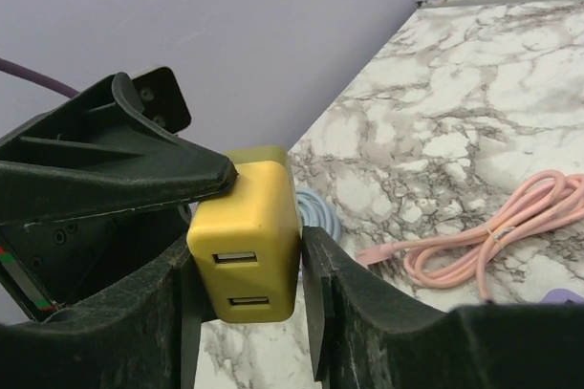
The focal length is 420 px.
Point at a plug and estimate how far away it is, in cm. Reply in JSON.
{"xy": [245, 239], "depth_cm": 10.9}
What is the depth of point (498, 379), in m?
0.03
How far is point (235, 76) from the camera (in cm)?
67.0
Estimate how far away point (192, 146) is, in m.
0.14
